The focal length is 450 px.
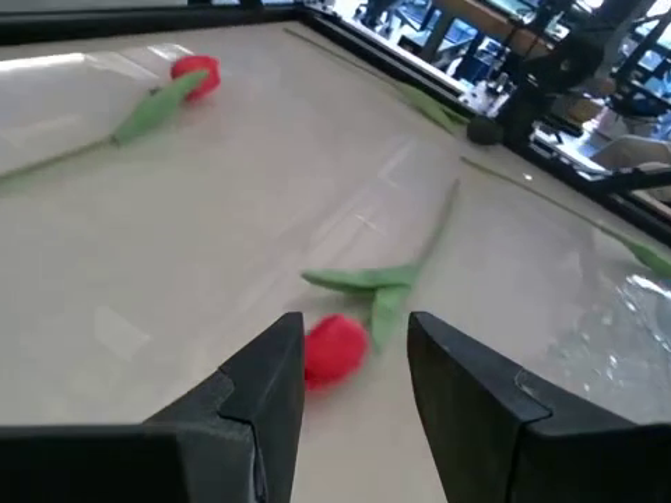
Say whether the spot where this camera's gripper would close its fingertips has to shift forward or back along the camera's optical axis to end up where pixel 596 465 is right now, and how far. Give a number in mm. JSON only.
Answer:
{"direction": "back", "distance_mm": 64}

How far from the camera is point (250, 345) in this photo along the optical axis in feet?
0.278

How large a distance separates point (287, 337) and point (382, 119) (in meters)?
0.482

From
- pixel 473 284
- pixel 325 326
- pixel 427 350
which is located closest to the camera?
pixel 427 350

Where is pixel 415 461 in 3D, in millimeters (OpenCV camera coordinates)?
(41, 107, 230)

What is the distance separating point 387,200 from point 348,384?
20.2cm

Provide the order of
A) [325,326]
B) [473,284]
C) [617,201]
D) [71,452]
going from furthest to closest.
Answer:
[617,201]
[473,284]
[325,326]
[71,452]

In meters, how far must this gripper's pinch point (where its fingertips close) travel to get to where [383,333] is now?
0.170

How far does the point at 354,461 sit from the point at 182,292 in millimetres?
125

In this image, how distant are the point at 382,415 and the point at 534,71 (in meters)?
0.532

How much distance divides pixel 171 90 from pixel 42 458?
357mm

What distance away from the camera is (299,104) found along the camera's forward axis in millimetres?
477

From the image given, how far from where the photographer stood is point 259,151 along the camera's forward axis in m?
0.380

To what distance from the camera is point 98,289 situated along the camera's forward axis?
22.4 centimetres

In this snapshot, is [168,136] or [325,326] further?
[168,136]

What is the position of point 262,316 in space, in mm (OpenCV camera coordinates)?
(-42, 37, 256)

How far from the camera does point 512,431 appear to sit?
61 mm

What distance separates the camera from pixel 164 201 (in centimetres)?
29.0

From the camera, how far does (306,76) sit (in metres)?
0.539

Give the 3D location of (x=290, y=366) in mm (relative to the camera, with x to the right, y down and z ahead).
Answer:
(-8, 20, 79)

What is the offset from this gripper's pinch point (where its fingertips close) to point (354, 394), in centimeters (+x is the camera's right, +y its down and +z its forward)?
(0.5, 5.7, 13.4)

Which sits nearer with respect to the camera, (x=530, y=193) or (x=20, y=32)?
(x=20, y=32)

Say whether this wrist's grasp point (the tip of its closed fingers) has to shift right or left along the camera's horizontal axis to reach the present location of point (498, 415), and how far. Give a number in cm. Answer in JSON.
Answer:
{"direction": "right", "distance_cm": 1.8}

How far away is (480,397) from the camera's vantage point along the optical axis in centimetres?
7.0

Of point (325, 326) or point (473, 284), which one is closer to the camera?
point (325, 326)

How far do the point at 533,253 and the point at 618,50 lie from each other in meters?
0.315

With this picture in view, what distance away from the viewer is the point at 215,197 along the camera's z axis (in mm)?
314
